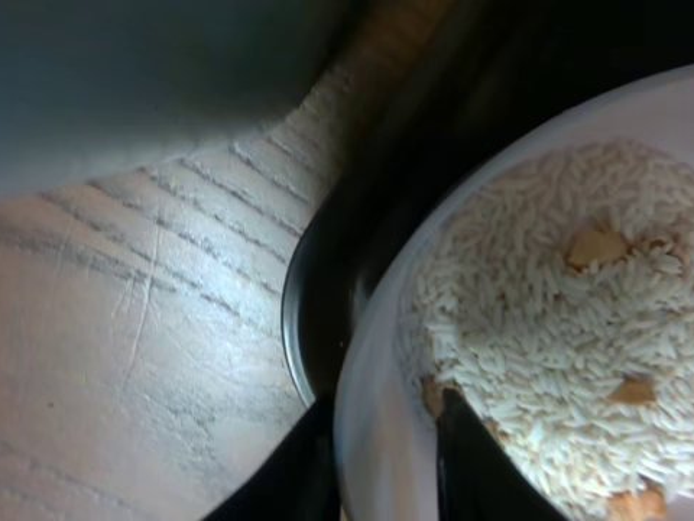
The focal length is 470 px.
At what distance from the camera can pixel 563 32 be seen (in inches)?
3.86

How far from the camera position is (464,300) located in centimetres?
10.2

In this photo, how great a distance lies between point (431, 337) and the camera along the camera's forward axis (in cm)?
10.4

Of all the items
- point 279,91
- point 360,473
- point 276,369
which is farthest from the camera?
point 276,369

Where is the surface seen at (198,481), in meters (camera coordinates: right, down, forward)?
(-0.045, 0.067, 0.146)

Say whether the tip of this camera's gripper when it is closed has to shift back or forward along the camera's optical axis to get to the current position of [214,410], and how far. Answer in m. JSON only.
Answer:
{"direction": "forward", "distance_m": 0.042}

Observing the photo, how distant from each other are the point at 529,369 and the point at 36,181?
121mm

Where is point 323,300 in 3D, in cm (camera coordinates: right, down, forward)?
(-0.5, 0.9, 11.0)

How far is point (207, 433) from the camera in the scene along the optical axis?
14.0 centimetres

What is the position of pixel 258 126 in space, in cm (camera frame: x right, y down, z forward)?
(-2.0, -3.0, 10.8)

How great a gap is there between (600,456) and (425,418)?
44 mm

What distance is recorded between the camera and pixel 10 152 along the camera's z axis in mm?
109

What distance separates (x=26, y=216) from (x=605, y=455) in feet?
0.491

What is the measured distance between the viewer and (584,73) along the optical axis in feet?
0.331

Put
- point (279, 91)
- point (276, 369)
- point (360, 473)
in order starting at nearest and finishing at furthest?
point (360, 473), point (279, 91), point (276, 369)

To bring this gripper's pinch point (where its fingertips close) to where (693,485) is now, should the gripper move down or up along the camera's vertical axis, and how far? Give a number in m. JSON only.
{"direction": "down", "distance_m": 0.021}

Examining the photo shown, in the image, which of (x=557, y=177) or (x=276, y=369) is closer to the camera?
(x=557, y=177)

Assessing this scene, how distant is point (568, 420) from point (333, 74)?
95mm

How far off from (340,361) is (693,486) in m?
0.092

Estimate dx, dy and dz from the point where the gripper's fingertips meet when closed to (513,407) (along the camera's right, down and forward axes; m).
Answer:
(0.031, -0.001, 0.010)

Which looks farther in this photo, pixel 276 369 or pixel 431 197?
pixel 276 369

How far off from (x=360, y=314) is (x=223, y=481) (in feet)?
0.245

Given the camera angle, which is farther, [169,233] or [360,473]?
[169,233]

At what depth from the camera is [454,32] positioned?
0.321 ft

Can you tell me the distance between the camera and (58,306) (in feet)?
0.415

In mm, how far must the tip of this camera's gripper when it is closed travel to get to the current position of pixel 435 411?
17

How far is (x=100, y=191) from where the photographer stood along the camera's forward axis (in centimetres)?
11.6
